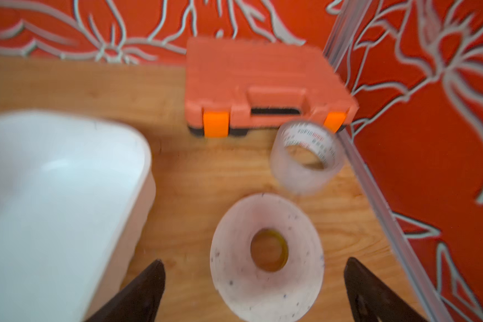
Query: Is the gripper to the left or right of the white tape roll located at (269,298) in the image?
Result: Left.
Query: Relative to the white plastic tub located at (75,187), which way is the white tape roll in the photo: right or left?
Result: Right.
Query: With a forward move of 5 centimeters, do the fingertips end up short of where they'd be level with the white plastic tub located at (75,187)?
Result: Yep.
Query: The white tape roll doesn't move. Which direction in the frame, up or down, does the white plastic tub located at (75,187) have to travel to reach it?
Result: Down.
